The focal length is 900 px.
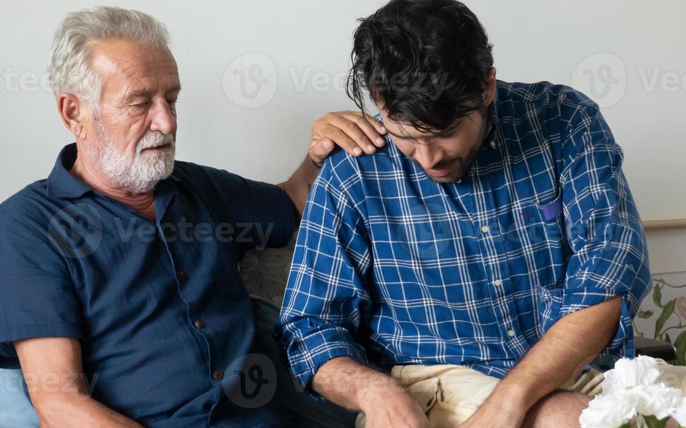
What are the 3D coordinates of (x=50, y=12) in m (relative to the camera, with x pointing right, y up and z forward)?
(-0.69, 0.48, 2.12)

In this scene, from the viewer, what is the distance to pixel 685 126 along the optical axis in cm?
289

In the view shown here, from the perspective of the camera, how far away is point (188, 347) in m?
1.75

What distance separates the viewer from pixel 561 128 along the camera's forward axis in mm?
1897

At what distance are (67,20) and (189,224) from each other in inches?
18.9

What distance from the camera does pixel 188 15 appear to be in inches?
88.8

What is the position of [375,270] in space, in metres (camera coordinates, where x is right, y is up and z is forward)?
(0.07, -0.12, 1.86)

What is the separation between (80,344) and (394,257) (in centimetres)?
64

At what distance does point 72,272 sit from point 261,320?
477mm

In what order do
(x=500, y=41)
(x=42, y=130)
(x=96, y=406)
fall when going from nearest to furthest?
(x=96, y=406) < (x=42, y=130) < (x=500, y=41)

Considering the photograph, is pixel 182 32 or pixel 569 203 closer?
pixel 569 203

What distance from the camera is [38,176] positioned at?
215 centimetres

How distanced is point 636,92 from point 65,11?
5.62 ft

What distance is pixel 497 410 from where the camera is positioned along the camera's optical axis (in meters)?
1.53

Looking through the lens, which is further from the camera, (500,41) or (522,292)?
(500,41)

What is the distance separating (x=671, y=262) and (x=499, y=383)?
55.8 inches

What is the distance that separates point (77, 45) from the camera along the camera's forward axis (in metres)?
1.79

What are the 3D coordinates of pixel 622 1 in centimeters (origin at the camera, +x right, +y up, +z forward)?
(85, 65, 278)

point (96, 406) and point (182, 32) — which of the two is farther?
point (182, 32)

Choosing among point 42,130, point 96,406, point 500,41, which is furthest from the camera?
point 500,41

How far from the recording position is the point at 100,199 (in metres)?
1.80

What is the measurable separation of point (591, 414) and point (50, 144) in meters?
1.52

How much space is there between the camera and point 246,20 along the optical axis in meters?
2.31
